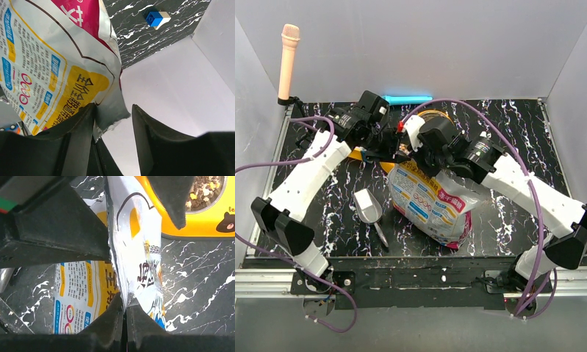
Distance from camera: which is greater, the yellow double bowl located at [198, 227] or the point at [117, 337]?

The yellow double bowl located at [198, 227].

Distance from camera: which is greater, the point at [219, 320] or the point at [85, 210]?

The point at [219, 320].

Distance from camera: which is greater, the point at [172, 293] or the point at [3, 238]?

The point at [172, 293].

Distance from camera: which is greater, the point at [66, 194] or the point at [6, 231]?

The point at [66, 194].

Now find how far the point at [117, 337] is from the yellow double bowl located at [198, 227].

351 mm.

